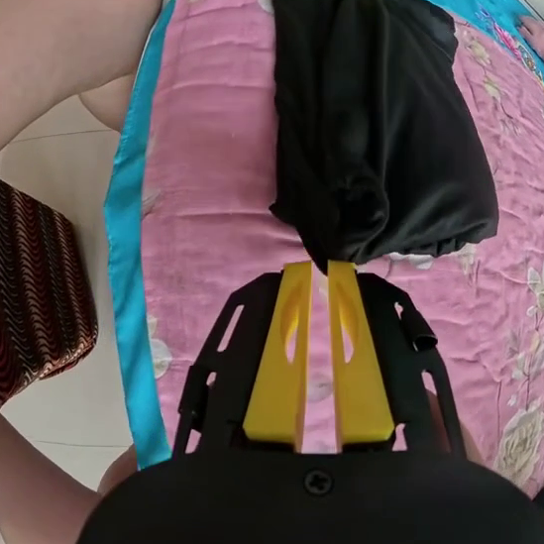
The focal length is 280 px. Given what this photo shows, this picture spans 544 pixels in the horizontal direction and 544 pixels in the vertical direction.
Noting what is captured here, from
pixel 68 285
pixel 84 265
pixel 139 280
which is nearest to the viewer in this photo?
pixel 139 280

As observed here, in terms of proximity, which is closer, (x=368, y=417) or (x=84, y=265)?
(x=368, y=417)

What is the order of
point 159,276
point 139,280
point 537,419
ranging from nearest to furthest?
point 159,276, point 139,280, point 537,419

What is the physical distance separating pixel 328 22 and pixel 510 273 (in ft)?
1.382

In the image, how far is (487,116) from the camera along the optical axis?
331mm

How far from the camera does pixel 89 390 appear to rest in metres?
0.773

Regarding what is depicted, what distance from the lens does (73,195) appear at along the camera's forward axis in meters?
0.779

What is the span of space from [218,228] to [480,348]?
0.345 metres

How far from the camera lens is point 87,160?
79.2cm

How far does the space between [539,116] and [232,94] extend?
0.721 m

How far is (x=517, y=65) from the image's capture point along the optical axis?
0.413m

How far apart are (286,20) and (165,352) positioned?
0.362 metres

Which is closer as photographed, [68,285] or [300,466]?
[300,466]

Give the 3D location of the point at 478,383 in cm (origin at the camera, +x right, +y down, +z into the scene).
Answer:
(27.0, 15.5, 28.8)

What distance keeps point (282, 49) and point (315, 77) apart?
0.060 metres

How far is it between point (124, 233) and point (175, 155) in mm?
106

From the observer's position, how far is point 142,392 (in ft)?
0.860

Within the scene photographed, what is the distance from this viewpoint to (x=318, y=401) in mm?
228

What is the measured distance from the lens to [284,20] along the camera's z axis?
0.781 ft

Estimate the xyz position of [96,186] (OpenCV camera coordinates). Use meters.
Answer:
(-0.580, -0.267, 0.797)

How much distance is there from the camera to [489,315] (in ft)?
0.968

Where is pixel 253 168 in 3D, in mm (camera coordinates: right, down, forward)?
(-18, -89, 234)

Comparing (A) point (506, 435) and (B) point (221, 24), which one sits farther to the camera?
(A) point (506, 435)
